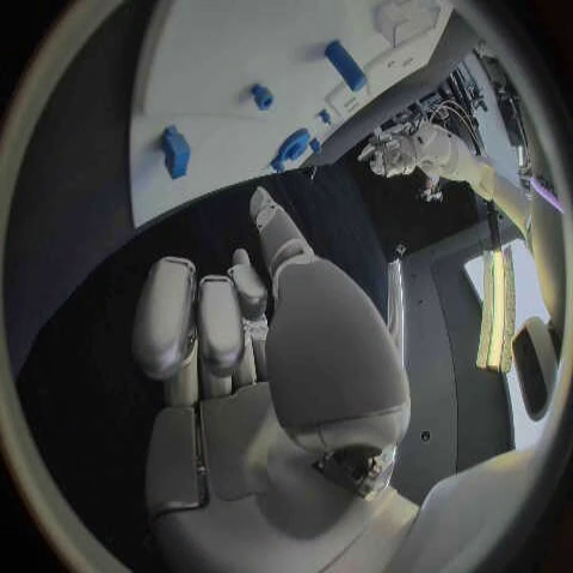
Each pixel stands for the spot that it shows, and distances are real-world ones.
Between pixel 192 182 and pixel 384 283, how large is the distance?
2468mm

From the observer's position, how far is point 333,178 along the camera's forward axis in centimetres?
151.9

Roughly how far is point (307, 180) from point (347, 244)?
0.58 metres

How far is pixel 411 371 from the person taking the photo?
4.441ft

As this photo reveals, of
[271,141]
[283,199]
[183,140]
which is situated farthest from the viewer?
[283,199]

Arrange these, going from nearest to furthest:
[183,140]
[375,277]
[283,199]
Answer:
[183,140] → [283,199] → [375,277]

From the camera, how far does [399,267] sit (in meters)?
2.39

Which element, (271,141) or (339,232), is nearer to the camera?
(271,141)

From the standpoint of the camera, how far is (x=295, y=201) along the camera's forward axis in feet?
3.09

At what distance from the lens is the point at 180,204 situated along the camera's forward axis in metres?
0.17

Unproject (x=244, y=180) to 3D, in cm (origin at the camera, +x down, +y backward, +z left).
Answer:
(-14.5, -24.9, 6.6)

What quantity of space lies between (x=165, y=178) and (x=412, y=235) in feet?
10.51

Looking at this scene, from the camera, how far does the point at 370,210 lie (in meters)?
2.32

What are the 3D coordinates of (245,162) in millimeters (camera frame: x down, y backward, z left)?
(-141, -199, 53)

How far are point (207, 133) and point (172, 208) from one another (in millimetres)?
94

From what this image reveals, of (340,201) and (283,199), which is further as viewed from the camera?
(340,201)

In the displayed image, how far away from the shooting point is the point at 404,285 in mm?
2103

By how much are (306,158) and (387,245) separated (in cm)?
280.5

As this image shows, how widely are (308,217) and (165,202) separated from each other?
954 millimetres

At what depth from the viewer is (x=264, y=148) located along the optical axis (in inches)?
7.73

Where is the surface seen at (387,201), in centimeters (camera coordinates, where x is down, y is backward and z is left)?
(-110.6, -213.7, -170.4)

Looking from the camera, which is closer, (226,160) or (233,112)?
(233,112)

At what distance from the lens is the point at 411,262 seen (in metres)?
2.25
